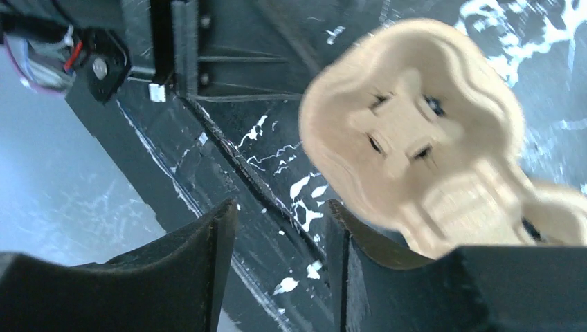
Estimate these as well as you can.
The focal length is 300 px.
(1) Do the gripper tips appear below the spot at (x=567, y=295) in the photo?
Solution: no
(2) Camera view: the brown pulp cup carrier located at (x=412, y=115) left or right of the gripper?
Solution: right
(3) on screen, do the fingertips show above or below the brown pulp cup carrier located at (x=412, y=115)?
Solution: below
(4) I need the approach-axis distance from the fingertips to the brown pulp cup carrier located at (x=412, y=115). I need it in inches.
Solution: 2.8
